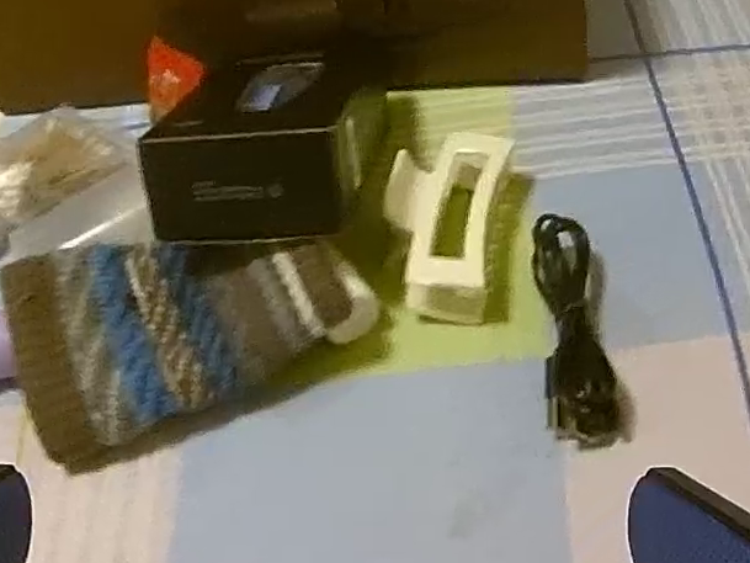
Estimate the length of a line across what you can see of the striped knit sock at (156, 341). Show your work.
Actual span ≈ 13.8 cm
Edges: (17, 371), (352, 301)
Span in pixels = √((352 - 17)² + (371 - 301)²) = 342 px
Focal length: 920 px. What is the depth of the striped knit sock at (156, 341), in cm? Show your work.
Distance from the camera = focal length × actual span / span in pixels = 920 × 13.8 / 342 = 37.1 cm
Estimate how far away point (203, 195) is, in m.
0.354
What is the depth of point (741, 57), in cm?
43.4
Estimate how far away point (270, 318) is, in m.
0.354
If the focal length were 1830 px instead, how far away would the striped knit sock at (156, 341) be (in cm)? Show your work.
Distance from the camera = focal length × actual span / span in pixels = 1830 × 13.8 / 342 = 73.8 cm
